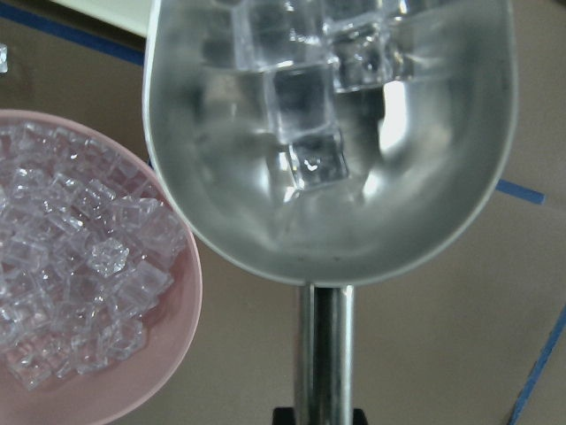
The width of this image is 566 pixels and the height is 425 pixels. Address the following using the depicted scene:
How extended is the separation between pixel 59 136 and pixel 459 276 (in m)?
0.332

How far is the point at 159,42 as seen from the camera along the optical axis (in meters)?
0.120

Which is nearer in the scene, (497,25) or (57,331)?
(497,25)

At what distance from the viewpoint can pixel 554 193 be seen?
35.7cm

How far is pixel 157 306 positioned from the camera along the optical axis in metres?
0.283

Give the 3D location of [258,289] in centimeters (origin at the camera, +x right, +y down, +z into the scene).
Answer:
(-2.2, 6.7, 35.3)

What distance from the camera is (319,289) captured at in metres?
0.113

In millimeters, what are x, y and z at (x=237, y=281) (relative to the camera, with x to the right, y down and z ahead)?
(-40, 60, 350)

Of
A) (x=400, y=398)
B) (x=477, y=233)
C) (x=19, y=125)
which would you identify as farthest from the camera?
(x=400, y=398)

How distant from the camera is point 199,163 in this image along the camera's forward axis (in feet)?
0.418

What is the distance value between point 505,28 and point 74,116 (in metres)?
0.287

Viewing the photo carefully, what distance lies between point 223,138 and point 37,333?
231 millimetres

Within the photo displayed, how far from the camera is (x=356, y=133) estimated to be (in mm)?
136

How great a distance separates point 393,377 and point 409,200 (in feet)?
1.006

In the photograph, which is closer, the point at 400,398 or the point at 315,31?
the point at 315,31

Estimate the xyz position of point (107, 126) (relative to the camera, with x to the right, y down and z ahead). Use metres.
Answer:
(-0.135, -0.065, 0.313)

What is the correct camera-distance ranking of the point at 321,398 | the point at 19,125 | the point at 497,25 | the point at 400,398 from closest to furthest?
the point at 321,398, the point at 497,25, the point at 19,125, the point at 400,398

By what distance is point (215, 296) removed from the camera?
0.351 metres

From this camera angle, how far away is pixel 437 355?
1.255ft

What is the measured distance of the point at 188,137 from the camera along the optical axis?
0.127 meters

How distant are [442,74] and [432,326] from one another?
0.977 feet

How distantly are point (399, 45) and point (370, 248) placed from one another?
6.7cm

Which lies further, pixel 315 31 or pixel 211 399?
pixel 211 399
